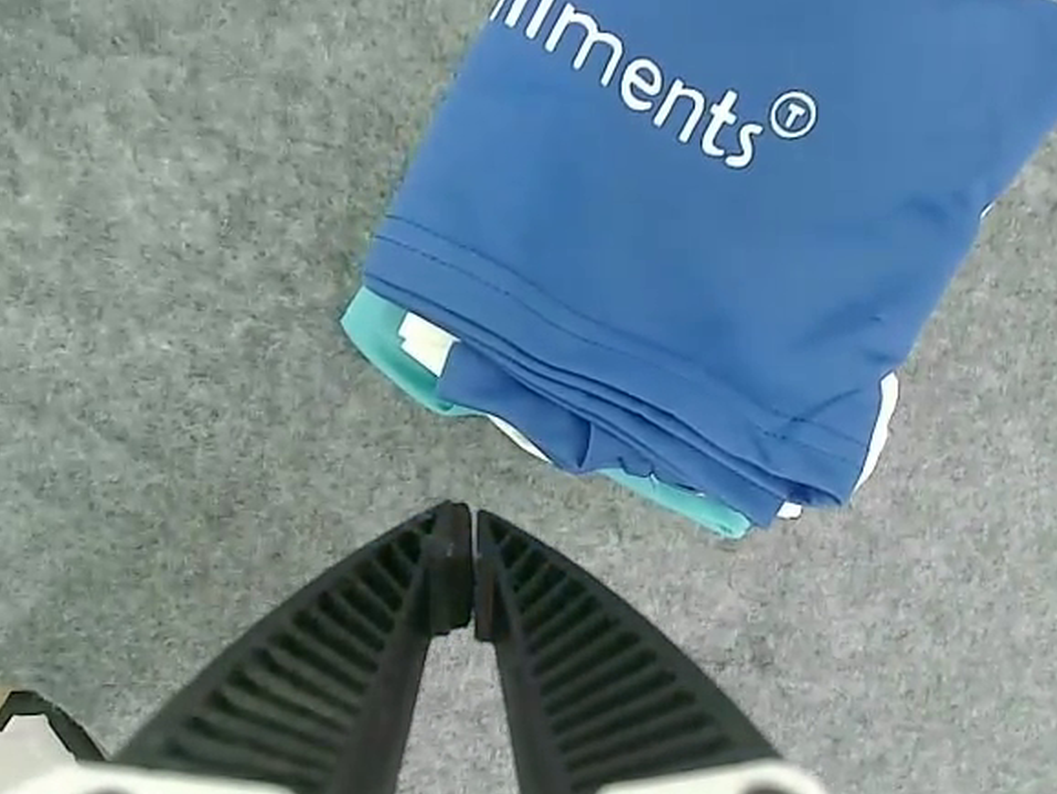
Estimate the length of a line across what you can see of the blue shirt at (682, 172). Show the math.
True size ≈ 14.6 cm
Opposite edges: (463, 63), (938, 300)
Size in the image = √((938 - 463)² + (300 - 63)²) = 531 px
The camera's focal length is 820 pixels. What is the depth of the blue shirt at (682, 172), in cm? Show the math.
Depth = focal length · true size / size in the image = 820 · 14.6 / 531 = 22.5 cm
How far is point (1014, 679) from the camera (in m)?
0.371
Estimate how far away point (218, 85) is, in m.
0.240
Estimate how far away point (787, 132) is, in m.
0.231
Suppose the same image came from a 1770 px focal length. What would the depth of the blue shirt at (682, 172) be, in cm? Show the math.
Depth = focal length · true size / size in the image = 1770 · 14.6 / 531 = 48.7 cm
